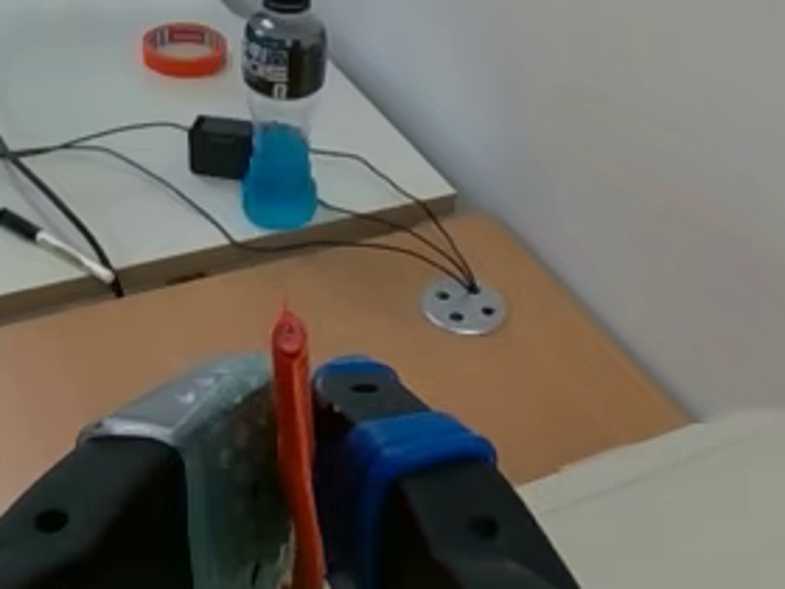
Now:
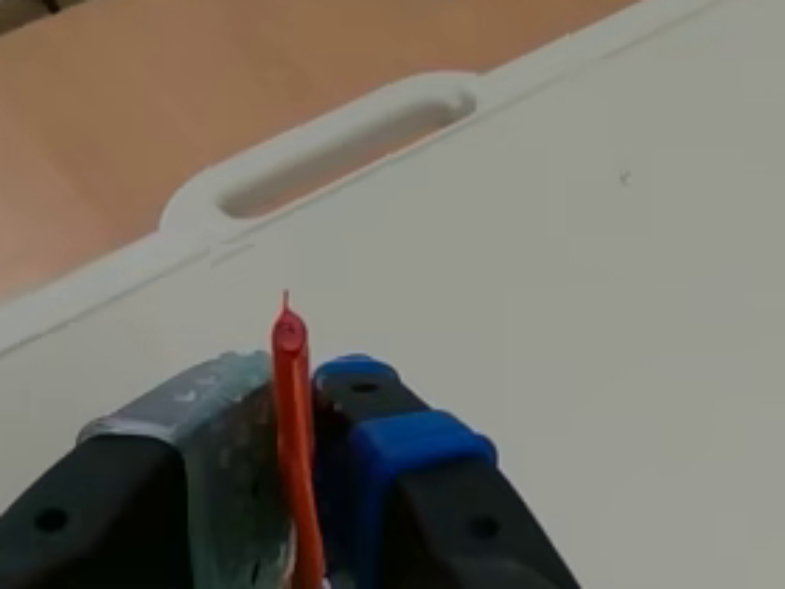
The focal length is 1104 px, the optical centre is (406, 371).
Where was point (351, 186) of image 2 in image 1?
hidden
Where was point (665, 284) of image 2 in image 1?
out of view
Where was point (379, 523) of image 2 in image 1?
on the gripper
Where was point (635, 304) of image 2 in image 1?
out of view
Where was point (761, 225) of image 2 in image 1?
out of view
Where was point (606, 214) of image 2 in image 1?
out of view
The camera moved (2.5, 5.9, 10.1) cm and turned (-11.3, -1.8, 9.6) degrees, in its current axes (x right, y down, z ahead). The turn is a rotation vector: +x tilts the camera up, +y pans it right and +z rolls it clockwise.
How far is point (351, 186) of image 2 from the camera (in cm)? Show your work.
Match in image 1: hidden, so can't triangulate
Estimated depth ≈ 37.9 cm
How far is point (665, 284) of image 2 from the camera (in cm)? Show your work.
Match in image 1: out of view, so can't triangulate
Estimated depth ≈ 35.2 cm
